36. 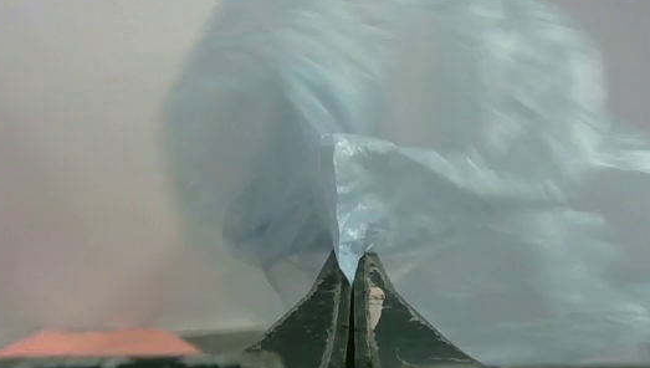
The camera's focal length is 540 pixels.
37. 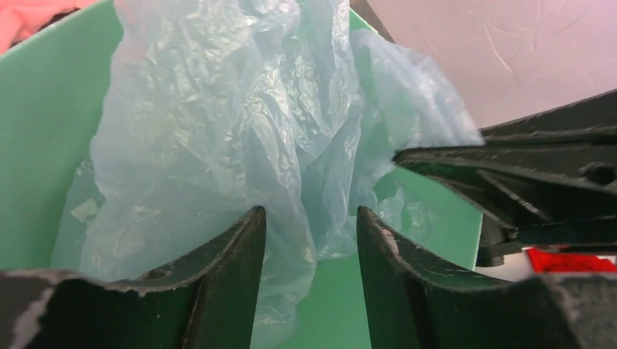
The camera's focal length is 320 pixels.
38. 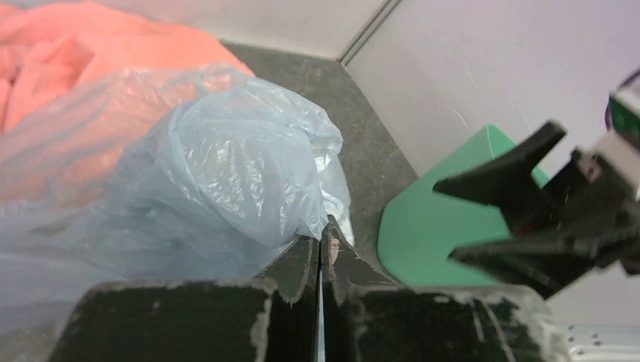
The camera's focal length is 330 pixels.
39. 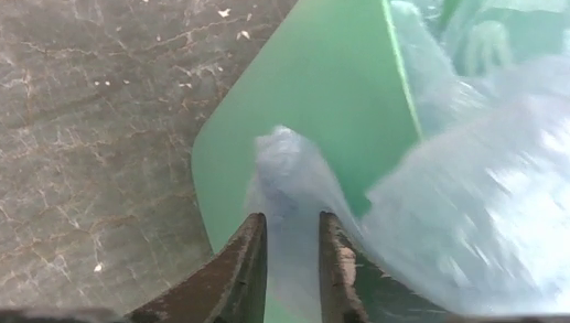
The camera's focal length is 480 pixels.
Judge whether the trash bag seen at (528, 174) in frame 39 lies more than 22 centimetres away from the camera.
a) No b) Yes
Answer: a
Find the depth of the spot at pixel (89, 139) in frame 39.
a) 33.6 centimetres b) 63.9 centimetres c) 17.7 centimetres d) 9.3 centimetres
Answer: a
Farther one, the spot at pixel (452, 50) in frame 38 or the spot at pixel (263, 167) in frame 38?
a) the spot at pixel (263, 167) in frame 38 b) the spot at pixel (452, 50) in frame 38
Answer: b
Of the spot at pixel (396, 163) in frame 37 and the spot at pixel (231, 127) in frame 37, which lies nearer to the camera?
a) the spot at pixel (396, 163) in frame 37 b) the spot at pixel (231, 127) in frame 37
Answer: b
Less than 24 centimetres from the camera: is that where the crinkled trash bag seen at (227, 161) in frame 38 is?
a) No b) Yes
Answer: b
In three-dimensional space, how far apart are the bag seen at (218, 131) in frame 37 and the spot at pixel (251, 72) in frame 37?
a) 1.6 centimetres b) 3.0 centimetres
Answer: b
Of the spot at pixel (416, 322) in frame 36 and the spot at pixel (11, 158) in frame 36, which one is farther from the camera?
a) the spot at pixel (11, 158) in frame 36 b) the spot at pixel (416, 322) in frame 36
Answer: a
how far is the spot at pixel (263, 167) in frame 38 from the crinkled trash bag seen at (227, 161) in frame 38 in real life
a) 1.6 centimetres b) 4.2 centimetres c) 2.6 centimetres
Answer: a
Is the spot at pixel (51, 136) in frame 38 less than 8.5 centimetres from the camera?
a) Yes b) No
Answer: b
